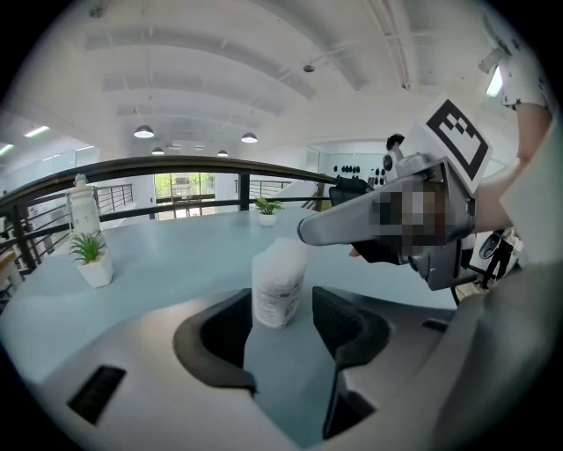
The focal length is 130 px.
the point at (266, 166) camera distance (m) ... 0.78
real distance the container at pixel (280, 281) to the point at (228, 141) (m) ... 7.05
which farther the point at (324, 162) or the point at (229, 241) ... point at (324, 162)
